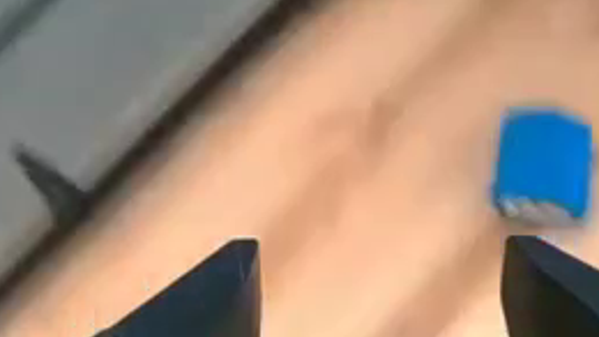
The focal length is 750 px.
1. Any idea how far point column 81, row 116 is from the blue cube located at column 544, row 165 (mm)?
1519 millimetres
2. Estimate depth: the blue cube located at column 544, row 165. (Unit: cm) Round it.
39 centimetres
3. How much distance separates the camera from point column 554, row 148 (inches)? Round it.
15 inches
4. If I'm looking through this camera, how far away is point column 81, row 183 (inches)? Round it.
20 inches
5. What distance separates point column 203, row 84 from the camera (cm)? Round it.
52 centimetres
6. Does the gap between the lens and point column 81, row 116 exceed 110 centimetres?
yes
